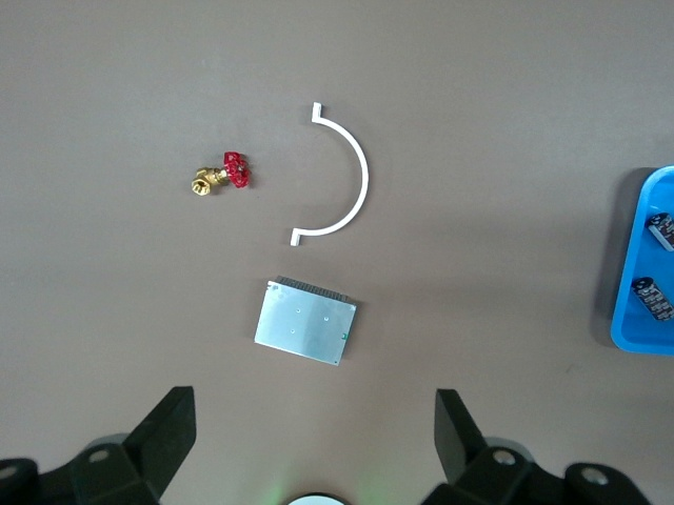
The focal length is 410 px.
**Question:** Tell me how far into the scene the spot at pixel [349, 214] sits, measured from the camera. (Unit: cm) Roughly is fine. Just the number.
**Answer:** 57

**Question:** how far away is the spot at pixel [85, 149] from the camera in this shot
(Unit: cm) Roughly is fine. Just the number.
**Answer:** 59

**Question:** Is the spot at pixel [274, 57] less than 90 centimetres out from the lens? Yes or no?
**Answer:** yes

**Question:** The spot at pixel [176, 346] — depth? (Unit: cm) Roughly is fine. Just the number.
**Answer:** 65

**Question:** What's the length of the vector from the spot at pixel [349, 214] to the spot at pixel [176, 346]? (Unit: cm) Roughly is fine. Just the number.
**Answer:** 35

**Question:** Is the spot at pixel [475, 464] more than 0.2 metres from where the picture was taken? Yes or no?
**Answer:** no

